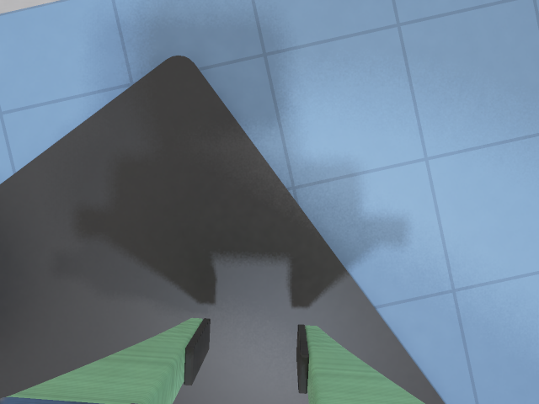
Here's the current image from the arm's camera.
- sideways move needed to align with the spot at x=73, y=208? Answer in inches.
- 3.0 inches left.
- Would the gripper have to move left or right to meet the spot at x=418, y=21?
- Right.
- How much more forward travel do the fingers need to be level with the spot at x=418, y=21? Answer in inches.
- 1.2 inches.
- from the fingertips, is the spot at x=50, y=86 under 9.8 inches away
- Yes.
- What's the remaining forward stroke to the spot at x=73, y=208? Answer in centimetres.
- 2.3 centimetres.
